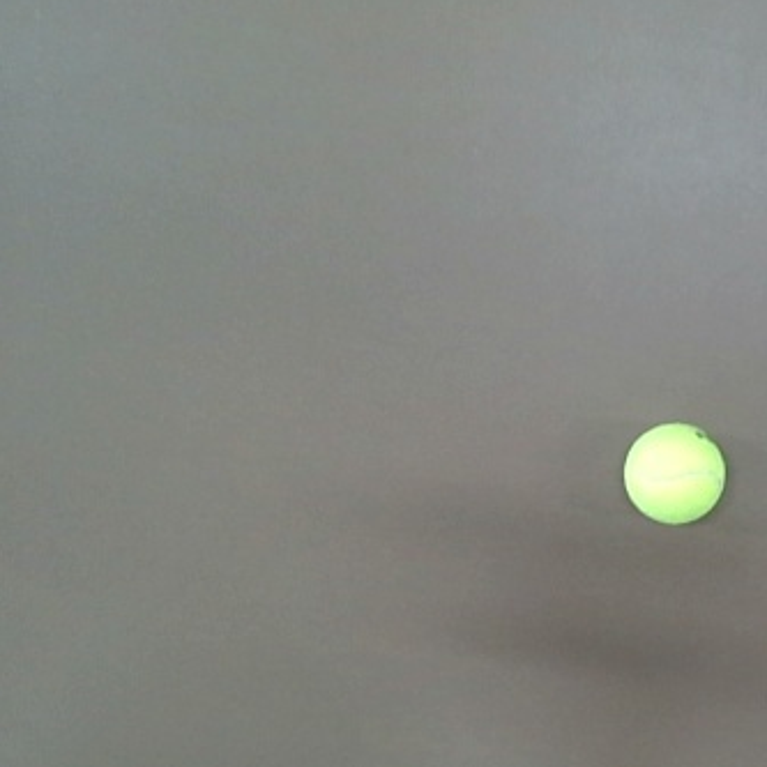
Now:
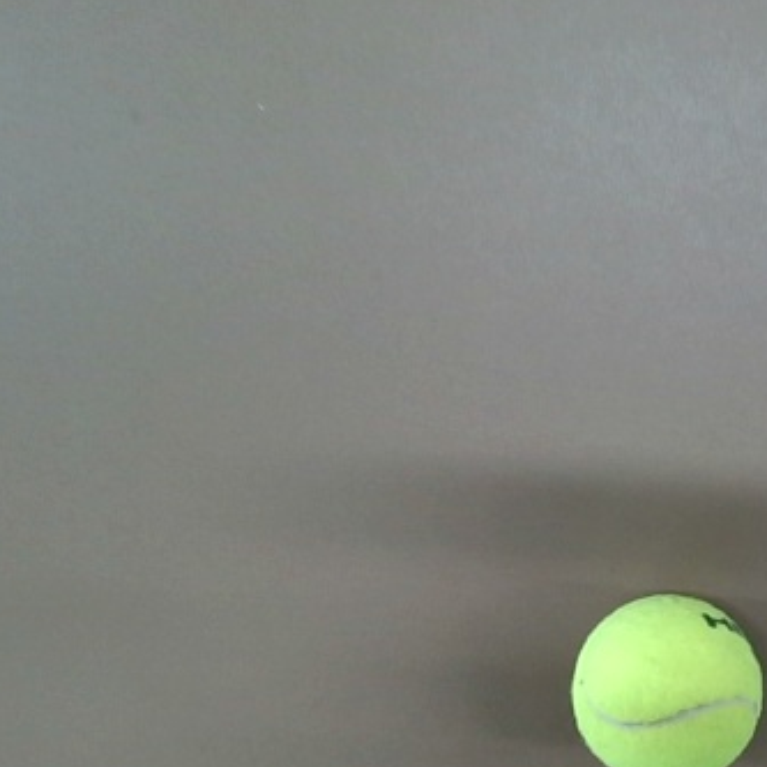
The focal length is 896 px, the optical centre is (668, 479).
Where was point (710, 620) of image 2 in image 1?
[698, 434]
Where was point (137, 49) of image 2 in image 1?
[411, 117]
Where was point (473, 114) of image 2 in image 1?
[587, 161]
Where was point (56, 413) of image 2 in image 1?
[346, 310]
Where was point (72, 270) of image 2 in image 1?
[364, 232]
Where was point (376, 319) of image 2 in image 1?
[527, 267]
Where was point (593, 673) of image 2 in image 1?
[634, 459]
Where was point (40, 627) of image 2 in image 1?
[324, 431]
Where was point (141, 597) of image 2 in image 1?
[383, 416]
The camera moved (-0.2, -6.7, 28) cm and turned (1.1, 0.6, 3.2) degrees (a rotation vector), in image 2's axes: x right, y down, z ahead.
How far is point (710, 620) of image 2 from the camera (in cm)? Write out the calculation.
In image 1: (698, 434)
Lens distortion: small
With the camera's turn undone = (698, 434) rotated by (-1.1, -0.6, -3.2) degrees = (687, 450)
Disparity in y = 450 - 620 = -170 px
Pixels from centre = 450 - 479 = -29 px
Depth = (focal length * move down - pixels from centre * move ahead) / disparity = (896 * (-6.7) - (-29) * 28) / (-170) = (-6003.2 - (-812)) / (-170) = -5191.2 / (-170) = 30.5 cm
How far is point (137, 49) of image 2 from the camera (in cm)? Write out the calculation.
In image 1: (411, 117)
Lens distortion: small
With the camera's turn undone = (411, 117) rotated by (-1.1, -0.6, -3.2) degrees = (383, 151)
Disparity in x = 383 - 137 = 246 px
Pixels from centre = 383 - 668 = -285 px
Depth = (focal length * move right - pixels from centre * move ahead) / disparity = (896 * (-0.2) - (-285) * 28) / 246 = (-179.2 - (-7980)) / 246 = 7800.8 / 246 = 31.7 cm
